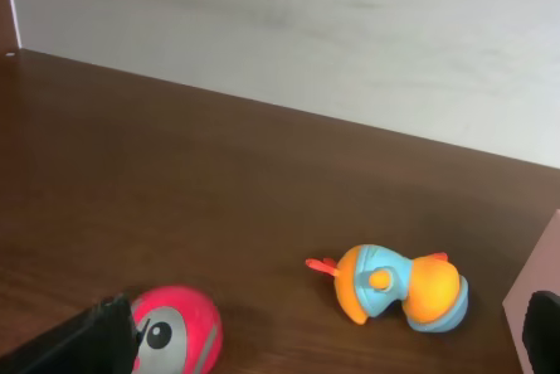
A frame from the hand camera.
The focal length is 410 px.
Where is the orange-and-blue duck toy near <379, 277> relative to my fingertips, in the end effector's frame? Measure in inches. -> Shift 1.2 inches right, 4.6 inches down and 5.9 inches forward.
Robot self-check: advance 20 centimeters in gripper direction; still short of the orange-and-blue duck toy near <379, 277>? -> Nope.
